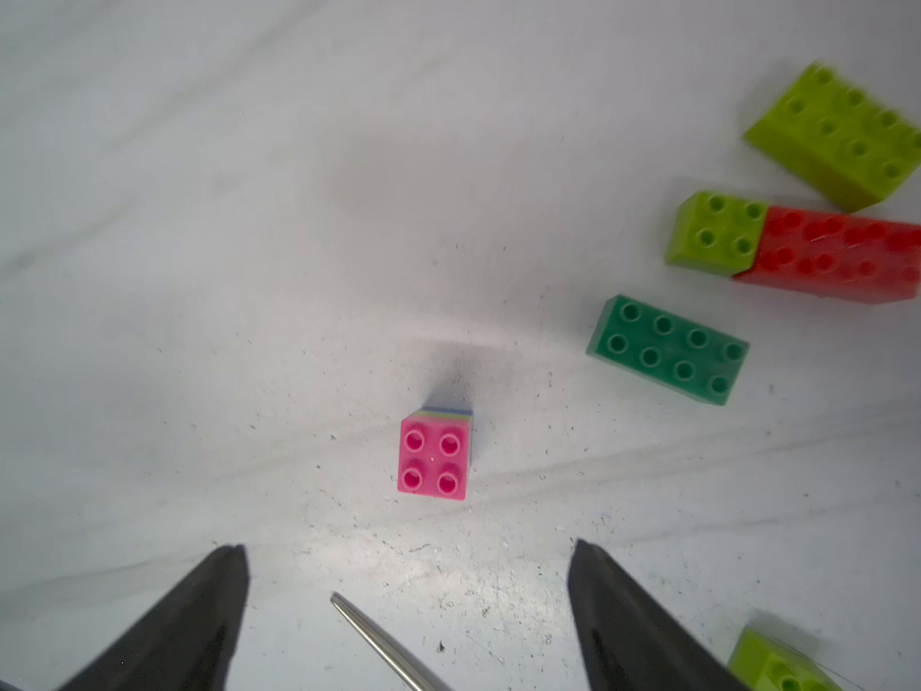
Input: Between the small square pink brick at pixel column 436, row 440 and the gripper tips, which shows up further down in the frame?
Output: In the frame, the gripper tips appear further down.
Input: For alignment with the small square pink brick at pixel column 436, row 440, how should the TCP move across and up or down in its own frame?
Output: The in-plane displacement from the gripper axis to the small square pink brick at pixel column 436, row 440 amounts to 12 millimetres right and 31 millimetres down.
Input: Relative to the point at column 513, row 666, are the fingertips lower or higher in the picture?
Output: The fingertips are higher in the picture.
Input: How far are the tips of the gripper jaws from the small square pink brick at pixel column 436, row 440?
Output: Distance from the claw tips to the small square pink brick at pixel column 436, row 440 is estimated at 89 millimetres.
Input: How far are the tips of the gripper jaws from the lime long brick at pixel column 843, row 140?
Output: Distance from the claw tips to the lime long brick at pixel column 843, row 140 is estimated at 268 millimetres.
